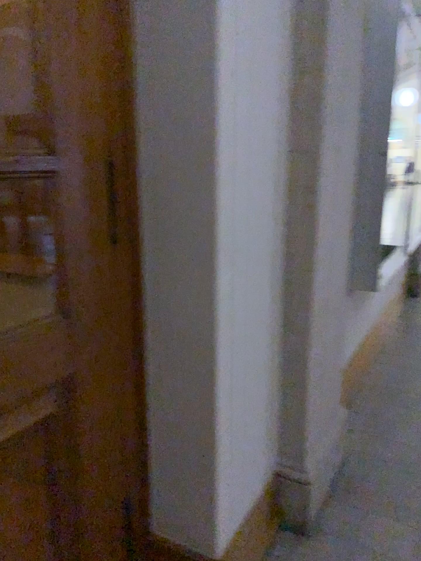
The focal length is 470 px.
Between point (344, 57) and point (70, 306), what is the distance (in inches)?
60.7

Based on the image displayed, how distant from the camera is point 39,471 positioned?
3.70ft

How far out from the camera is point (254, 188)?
137cm

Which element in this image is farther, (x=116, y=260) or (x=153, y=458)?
(x=153, y=458)

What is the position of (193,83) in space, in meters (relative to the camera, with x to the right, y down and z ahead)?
(-0.04, -0.47, 1.16)

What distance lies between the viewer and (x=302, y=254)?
5.43ft

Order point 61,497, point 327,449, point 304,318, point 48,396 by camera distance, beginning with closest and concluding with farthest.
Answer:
point 48,396 < point 61,497 < point 304,318 < point 327,449

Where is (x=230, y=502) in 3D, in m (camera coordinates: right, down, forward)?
(0.07, 0.77, 1.58)

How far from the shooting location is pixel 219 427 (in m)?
1.46

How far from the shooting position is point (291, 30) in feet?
4.75

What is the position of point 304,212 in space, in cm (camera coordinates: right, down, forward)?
(33, -21, 162)

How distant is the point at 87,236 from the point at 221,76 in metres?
0.54

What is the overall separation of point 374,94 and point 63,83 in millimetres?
1913

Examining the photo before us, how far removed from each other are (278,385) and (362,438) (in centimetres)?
94

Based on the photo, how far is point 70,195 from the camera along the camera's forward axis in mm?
1115

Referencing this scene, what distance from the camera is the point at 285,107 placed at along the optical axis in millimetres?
1507

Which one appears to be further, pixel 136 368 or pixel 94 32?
pixel 136 368

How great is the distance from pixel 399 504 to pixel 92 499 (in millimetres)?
1369

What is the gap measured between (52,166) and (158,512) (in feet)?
3.72

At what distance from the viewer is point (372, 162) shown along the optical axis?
8.41 feet

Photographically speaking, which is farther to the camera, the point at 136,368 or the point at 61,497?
the point at 136,368

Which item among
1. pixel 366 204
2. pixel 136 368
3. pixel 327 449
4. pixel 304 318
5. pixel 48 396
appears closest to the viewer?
pixel 48 396

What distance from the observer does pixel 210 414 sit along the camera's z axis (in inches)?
53.8
